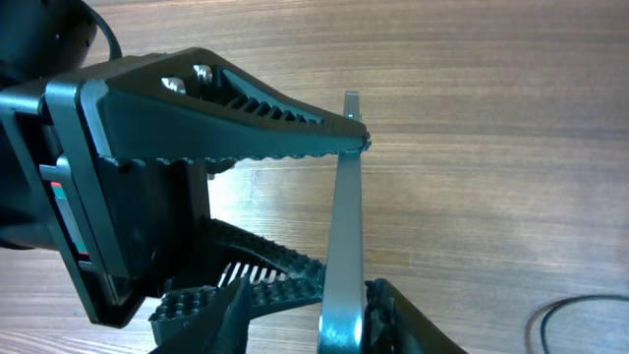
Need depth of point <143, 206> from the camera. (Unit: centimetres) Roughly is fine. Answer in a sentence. The estimated depth of point <143, 206> from the camera is 12 centimeters.
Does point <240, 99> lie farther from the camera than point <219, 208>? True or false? false
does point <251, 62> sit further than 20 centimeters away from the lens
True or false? true
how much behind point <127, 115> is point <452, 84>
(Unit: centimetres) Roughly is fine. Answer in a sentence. The additional distance from the camera to point <452, 84>, beyond point <127, 115>, is 32 centimeters.
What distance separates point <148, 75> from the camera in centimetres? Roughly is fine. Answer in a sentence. The camera sees point <148, 75> at a depth of 9 centimeters.
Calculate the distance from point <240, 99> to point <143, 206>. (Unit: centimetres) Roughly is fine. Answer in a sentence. The direct distance between point <240, 99> and point <143, 206> works out to 5 centimeters.
